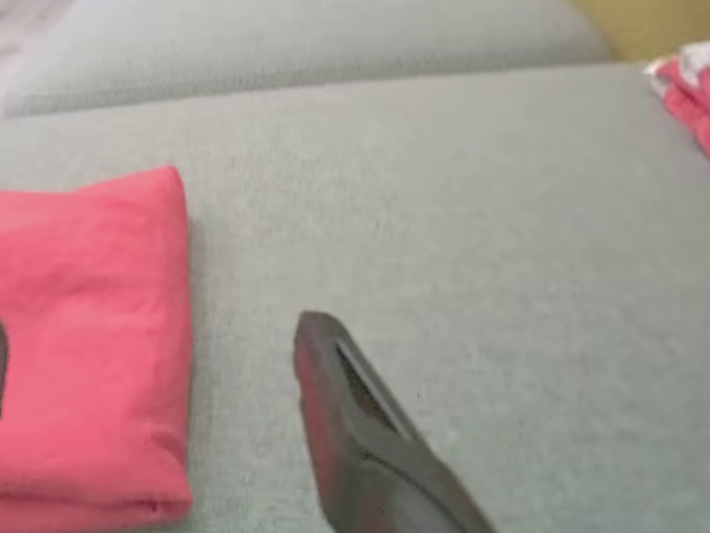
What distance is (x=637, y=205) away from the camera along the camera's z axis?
316mm

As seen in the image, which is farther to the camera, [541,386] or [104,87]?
[104,87]

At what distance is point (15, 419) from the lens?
18.1cm

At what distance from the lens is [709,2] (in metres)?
0.615

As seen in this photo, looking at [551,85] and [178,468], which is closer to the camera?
[178,468]

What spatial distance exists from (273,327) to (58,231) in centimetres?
8.0

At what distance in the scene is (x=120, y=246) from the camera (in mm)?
229

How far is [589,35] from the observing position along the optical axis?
0.676 m

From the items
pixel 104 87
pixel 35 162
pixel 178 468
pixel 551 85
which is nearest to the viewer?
pixel 178 468

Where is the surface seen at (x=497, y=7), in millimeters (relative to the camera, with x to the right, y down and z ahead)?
(118, -226, 689)

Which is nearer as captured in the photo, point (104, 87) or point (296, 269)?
point (296, 269)

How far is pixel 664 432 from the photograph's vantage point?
0.221 metres

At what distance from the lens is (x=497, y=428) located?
0.217 meters

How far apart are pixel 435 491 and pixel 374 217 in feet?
0.745

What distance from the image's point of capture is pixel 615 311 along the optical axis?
0.260 meters

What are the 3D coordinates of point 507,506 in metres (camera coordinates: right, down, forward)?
(0.037, 0.061, 0.198)

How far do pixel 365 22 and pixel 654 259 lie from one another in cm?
43.9

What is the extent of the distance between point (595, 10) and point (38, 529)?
0.723 metres

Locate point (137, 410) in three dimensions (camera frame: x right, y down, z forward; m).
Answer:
(-0.058, 0.040, 0.187)

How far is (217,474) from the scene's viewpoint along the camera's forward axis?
0.196m

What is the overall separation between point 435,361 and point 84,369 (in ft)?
0.353

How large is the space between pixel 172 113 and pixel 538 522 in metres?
0.310

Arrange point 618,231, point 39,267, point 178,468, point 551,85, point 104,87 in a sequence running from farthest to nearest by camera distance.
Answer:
point 104,87, point 551,85, point 618,231, point 39,267, point 178,468
